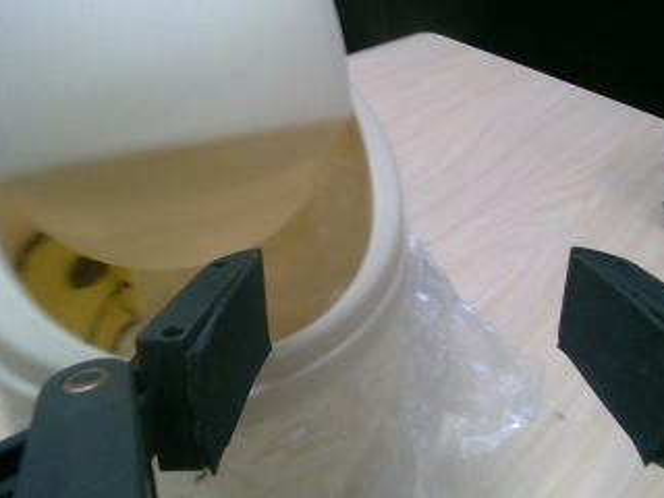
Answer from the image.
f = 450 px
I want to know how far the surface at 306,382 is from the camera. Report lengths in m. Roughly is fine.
0.12 meters

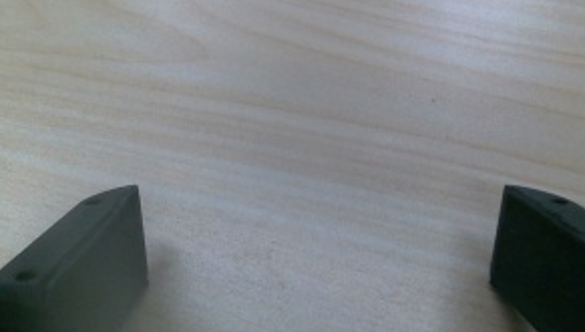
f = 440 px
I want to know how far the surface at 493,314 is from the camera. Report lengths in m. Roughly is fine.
0.10 meters

